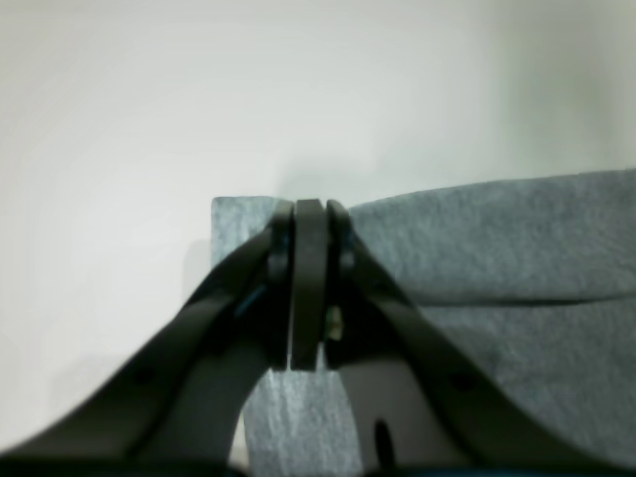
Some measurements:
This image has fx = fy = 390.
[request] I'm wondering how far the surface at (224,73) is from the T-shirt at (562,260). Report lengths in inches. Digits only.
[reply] 8.2
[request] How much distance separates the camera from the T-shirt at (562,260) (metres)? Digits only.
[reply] 0.198
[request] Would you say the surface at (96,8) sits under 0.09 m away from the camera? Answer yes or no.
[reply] No
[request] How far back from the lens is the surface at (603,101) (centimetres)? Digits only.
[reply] 24.2
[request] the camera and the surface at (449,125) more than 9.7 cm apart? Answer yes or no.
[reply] Yes
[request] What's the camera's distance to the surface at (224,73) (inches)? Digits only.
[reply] 8.8
